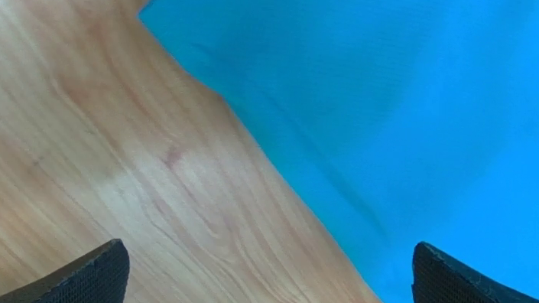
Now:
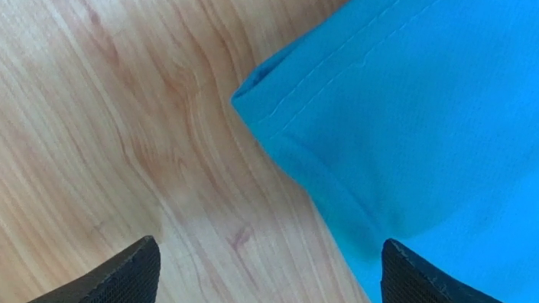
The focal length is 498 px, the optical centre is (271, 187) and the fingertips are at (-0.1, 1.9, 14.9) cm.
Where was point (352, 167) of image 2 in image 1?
[262, 72]
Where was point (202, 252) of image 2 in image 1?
[140, 175]
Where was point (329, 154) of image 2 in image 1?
[238, 61]
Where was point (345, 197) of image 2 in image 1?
[261, 101]
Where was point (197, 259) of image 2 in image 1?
[136, 182]
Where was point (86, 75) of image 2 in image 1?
[0, 11]
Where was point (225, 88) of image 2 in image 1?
[131, 8]
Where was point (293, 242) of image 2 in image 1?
[222, 152]
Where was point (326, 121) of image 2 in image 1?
[230, 31]
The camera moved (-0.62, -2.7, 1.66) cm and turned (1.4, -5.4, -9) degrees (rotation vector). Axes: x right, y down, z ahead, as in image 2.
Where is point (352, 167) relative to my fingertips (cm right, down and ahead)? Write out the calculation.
Same point in image 1: (262, 72)
Lens distortion: small
Without the rotation = (262, 72) rotated by (-1.4, 5.4, 9) degrees = (326, 88)
Disparity in y = 88 − 167 = -79 px
Pixels from centre = 88 − 187 = -99 px
Depth = (focal length × move down − pixels from centre × move ahead) / disparity = (498 × (-2.7) − (-99) × 1.66) / (-79) = (-1344.6 − (-164.34)) / (-79) = -1180.26 / (-79) = 14.9 cm
Right of the camera = (x − centre x) × depth / focal length = (352 − 271) × 14.9 / 498 = 2.4 cm
Down from the camera = (y − centre y) × depth / focal length = (167 − 187) × 14.9 / 498 = -0.6 cm
Offset = (right, down, depth) − fingertips = (2.4, -0.6, 14.9) − (-0.1, 1.9, 14.9) = (2.5, -2.5, 0.0) cm
Between the fingers? no
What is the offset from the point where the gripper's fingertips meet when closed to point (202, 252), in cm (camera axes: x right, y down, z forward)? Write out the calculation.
Same point in image 1: (140, 175)
Lens distortion: small
Without the rotation = (140, 175) rotated by (-1.4, 5.4, 9) degrees = (191, 171)
Disparity in y = 171 − 252 = -81 px
Pixels from centre = 171 − 187 = -16 px
Depth = (focal length × move down − pixels from centre × move ahead) / disparity = (498 × (-2.7) − (-16) × 1.66) / (-81) = (-1344.6 − (-26.56)) / (-81) = -1318.04 / (-81) = 16.3 cm
Right of the camera = (x − centre x) × depth / focal length = (202 − 271) × 16.3 / 498 = -2.3 cm
Down from the camera = (y − centre y) × depth / focal length = (252 − 187) × 16.3 / 498 = 2.1 cm
Offset = (right, down, depth) − fingertips = (-2.3, 2.1, 16.3) − (-0.1, 1.9, 14.9) = (-2.2, 0.2, 1.4) cm
Between the fingers? maybe
